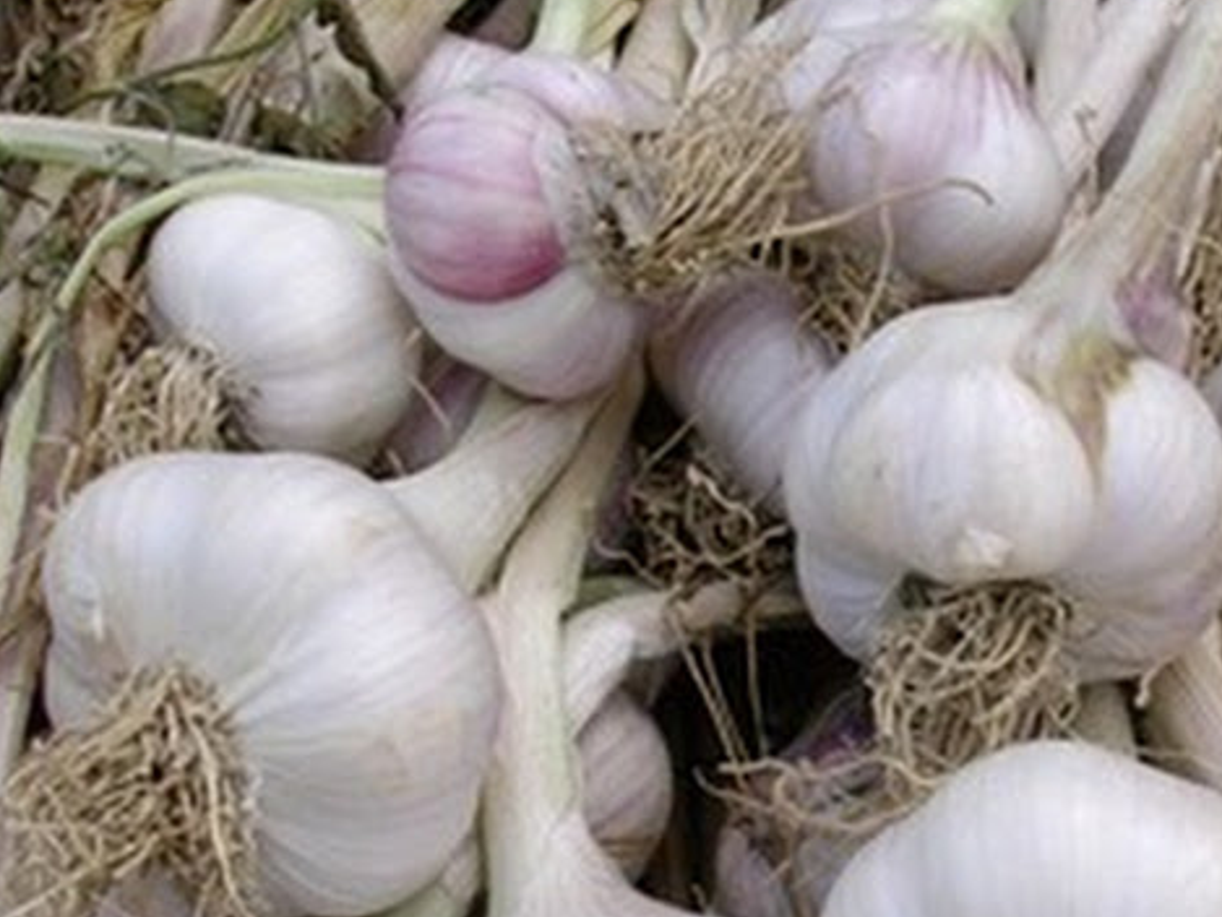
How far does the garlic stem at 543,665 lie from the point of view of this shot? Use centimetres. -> 52.2 centimetres
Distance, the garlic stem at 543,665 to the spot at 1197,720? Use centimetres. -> 7.3 centimetres
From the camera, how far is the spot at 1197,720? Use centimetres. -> 51.2 centimetres
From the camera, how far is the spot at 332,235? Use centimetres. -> 53.7 centimetres
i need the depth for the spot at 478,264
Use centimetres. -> 51.6 centimetres
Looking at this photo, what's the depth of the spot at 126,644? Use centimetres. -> 49.4 centimetres
